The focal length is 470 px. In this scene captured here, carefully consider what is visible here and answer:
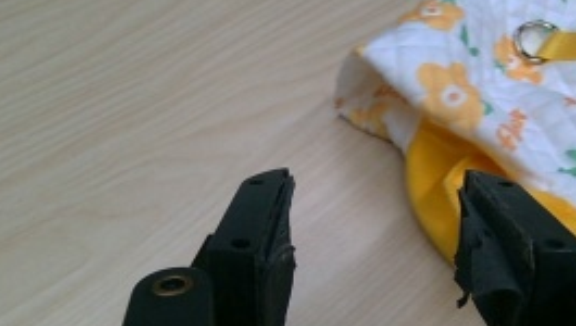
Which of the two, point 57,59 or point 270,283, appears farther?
point 57,59

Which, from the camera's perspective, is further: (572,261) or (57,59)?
(57,59)

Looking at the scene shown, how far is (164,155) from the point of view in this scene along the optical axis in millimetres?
212

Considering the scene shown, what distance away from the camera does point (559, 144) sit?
0.505 feet

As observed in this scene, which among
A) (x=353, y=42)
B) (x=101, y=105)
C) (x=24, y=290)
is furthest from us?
(x=353, y=42)

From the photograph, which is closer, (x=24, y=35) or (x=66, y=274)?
(x=66, y=274)

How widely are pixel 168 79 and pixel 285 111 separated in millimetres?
64

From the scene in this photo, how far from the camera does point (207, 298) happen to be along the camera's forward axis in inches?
2.65

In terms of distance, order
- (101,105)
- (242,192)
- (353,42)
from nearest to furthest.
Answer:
(242,192) → (101,105) → (353,42)

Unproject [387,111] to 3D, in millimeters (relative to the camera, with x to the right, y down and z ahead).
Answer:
(43, -22, 198)

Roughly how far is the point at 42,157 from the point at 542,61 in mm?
225

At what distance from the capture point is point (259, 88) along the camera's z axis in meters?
0.236

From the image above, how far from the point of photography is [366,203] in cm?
18.9

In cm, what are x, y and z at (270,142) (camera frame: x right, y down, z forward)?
(-0.7, -0.9, 21.3)

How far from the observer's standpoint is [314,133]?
21.5 centimetres

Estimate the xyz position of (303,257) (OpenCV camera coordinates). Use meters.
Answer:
(0.006, 0.036, 0.176)

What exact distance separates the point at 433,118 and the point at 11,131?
0.186m

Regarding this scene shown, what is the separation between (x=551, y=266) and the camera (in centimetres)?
6.8

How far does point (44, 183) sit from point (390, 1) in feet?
0.681

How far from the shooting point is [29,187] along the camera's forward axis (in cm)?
20.4

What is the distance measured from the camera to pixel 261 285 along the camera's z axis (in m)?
0.073

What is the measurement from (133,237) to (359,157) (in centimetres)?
9.7
